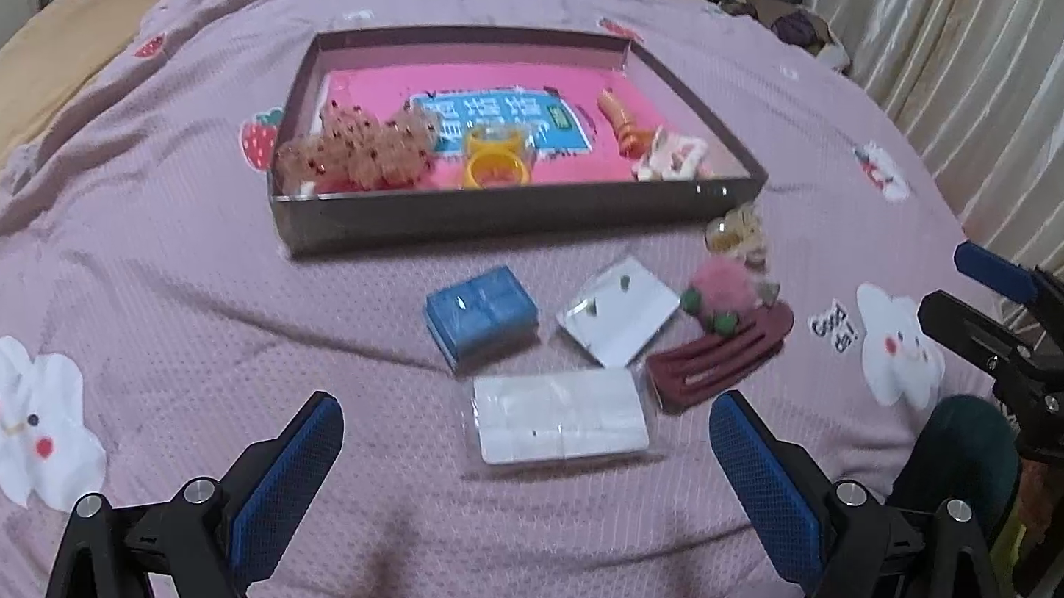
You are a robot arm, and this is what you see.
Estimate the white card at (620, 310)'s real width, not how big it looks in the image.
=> 4.2 centimeters
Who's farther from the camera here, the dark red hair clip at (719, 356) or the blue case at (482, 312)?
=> the dark red hair clip
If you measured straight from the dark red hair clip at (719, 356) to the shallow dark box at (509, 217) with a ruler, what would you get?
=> 13.3 centimeters
